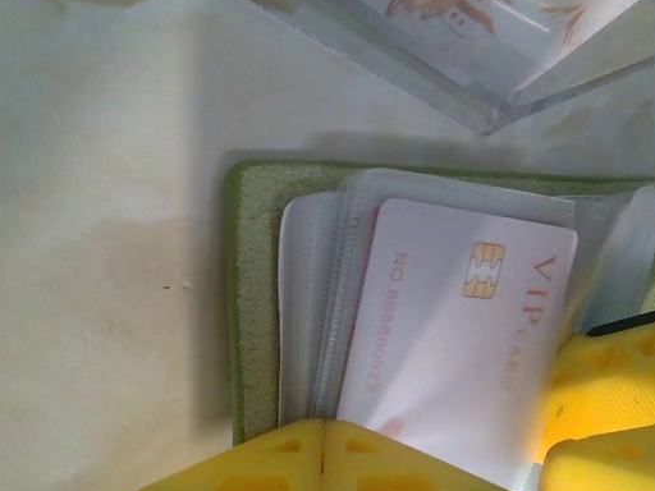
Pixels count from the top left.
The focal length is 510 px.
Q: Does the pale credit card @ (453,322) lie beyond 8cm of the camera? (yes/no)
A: Yes.
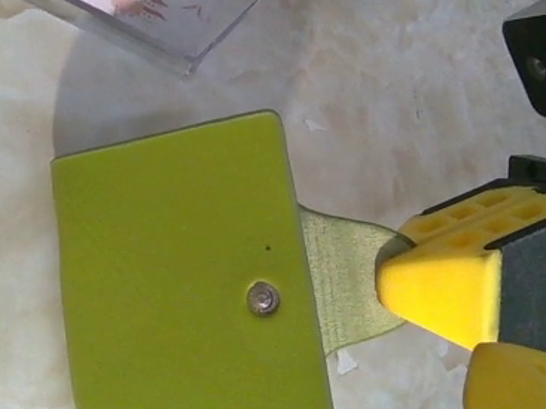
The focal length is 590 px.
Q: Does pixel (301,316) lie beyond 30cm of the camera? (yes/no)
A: No.
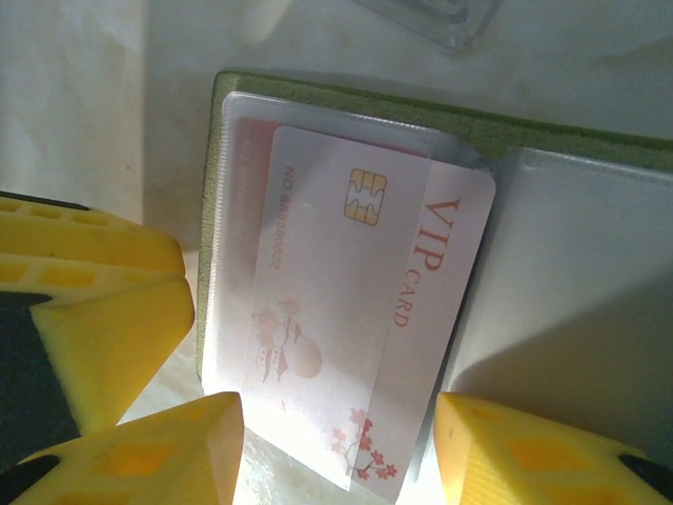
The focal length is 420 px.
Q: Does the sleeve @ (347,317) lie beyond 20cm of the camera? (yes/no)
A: No.
